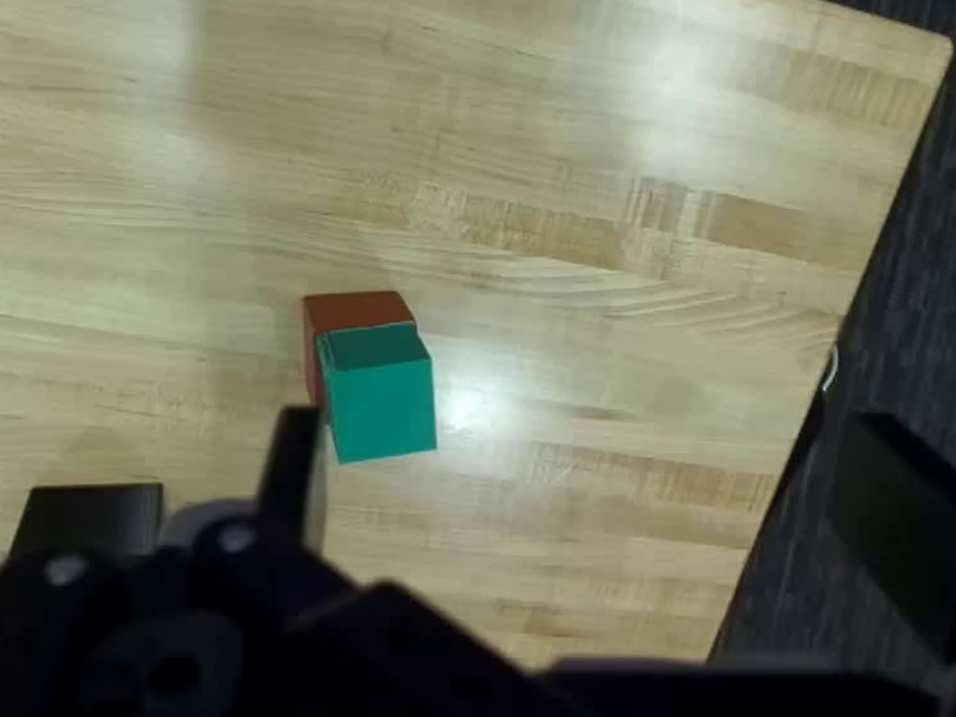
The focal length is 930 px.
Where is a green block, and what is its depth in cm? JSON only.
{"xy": [373, 358], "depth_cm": 40.4}
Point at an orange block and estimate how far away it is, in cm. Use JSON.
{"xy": [373, 307], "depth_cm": 45.9}
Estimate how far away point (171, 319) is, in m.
0.465
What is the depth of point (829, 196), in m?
0.505
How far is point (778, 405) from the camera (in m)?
0.547
